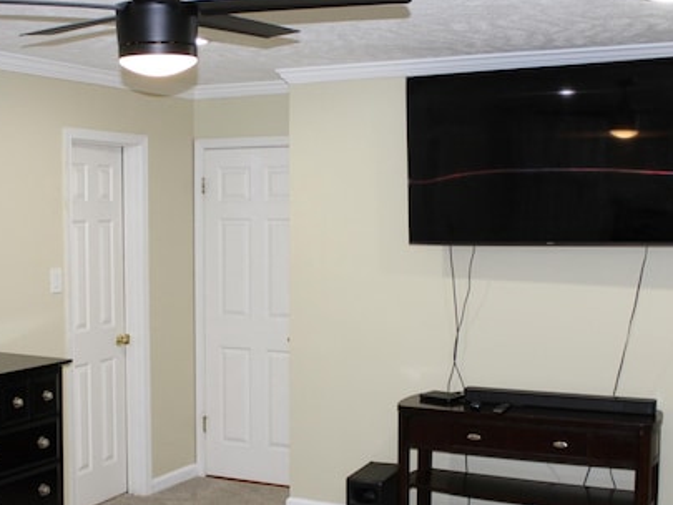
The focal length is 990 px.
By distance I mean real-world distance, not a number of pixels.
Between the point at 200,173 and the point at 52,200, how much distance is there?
121 cm

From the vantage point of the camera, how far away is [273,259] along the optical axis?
584cm

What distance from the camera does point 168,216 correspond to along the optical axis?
5788mm

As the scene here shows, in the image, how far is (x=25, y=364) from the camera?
13.7ft

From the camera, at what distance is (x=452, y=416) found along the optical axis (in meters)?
4.49

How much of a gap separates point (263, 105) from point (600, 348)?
238 centimetres

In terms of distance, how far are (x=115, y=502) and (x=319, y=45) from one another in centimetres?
276

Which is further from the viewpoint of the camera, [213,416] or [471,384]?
[213,416]

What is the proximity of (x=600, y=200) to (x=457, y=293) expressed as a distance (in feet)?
2.83

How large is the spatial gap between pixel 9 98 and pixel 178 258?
5.05 feet

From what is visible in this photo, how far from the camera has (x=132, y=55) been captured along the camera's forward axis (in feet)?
7.74

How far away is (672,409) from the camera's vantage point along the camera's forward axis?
4565 millimetres

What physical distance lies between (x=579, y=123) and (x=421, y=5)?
119 centimetres

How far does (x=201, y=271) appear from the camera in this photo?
6.01 meters

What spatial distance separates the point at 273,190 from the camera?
584cm

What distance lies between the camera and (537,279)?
4794 mm

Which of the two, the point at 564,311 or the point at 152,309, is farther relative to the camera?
the point at 152,309

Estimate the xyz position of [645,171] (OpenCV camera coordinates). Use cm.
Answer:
(134, -35, 440)

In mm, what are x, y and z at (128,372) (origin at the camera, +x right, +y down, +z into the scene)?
(-1184, 686, 5605)

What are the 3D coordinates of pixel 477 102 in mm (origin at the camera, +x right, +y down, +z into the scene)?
(657, -699, 4699)

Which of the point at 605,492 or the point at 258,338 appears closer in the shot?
the point at 605,492
